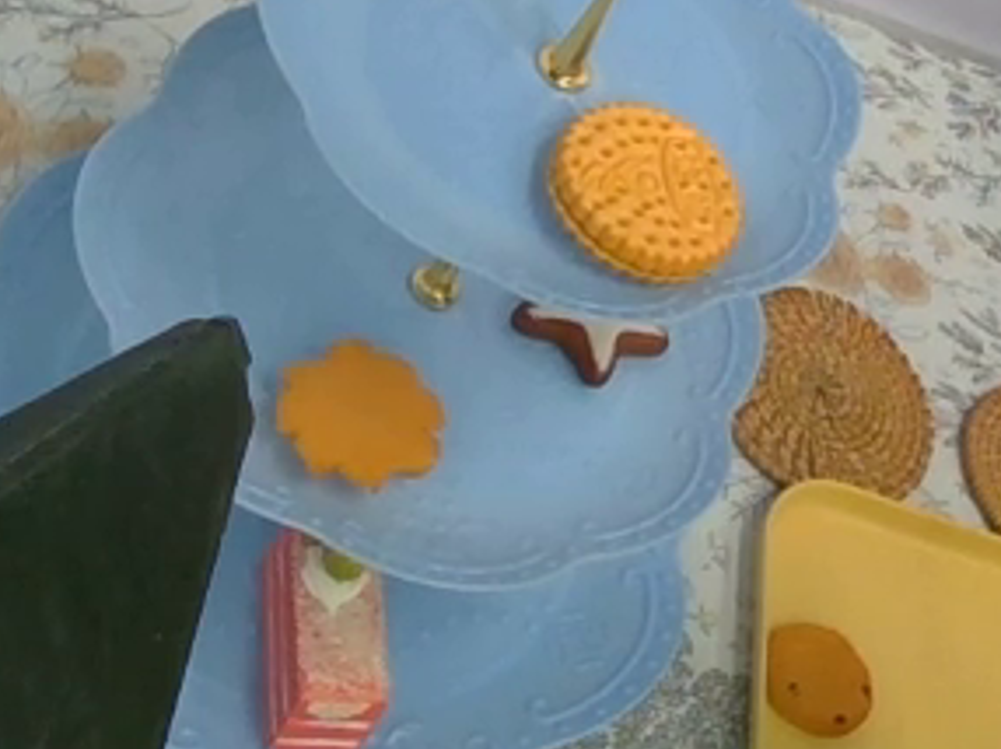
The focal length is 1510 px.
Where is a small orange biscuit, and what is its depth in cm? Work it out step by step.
Pixel: (649, 204)
Edges: (574, 122), (715, 263)
Apparent size = √((715 - 574)² + (263 - 122)²) = 199 px
Real size ≈ 4.7 cm
Distance = focal length × real size / apparent size = 1510 × 4.7 / 199 = 35.7 cm
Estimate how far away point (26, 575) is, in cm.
10.1
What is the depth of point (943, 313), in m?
0.70
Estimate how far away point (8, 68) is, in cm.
55.3
